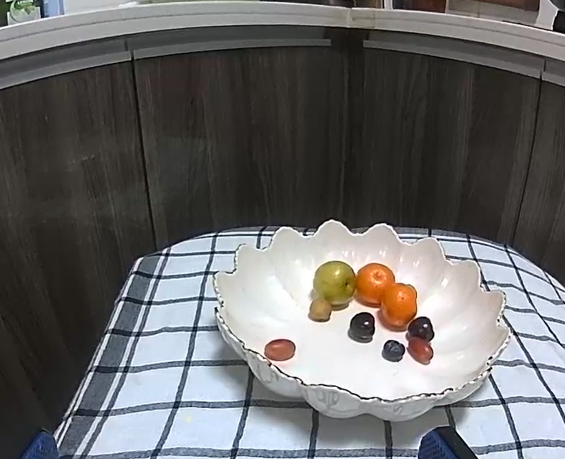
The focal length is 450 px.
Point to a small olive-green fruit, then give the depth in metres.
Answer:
(320, 309), 0.457 metres

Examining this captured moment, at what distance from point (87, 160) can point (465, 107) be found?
23.20 inches

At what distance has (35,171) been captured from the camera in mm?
500

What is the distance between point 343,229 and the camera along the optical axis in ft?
1.75

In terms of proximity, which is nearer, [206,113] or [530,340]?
[530,340]

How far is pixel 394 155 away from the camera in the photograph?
82.7cm

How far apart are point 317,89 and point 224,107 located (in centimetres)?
21.5

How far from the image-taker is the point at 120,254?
24.79 inches

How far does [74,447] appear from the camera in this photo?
11.69 inches

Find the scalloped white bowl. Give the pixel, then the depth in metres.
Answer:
(460, 276), 0.463 metres

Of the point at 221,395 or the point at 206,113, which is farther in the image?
the point at 206,113

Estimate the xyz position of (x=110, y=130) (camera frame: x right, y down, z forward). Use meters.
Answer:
(-0.227, -0.140, 0.560)

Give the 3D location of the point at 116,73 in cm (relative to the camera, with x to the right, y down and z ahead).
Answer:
(-21.3, -21.6, 53.8)

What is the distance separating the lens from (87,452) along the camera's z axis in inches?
11.67

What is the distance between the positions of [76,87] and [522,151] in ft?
2.14

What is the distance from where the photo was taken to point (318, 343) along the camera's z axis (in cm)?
42.9

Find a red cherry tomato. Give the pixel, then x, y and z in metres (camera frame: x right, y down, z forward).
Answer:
[418,349], at (0.133, 0.111, 0.401)

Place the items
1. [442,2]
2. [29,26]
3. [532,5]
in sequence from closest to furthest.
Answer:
[29,26] → [532,5] → [442,2]

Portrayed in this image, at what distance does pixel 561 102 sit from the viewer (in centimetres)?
55.4

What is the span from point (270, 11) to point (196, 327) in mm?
503
